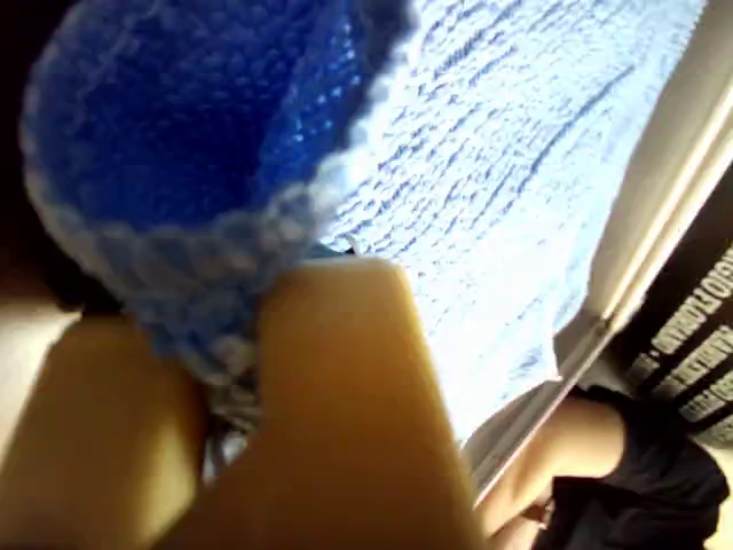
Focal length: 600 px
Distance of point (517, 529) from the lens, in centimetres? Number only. 80.0
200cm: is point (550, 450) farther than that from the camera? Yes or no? no
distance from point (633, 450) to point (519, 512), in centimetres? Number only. 18.4
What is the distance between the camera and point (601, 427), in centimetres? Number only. 80.7
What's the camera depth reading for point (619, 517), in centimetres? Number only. 86.6
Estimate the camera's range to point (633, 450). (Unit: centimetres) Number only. 82.2
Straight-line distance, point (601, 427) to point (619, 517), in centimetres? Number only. 16.4
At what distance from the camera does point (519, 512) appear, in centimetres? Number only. 79.6
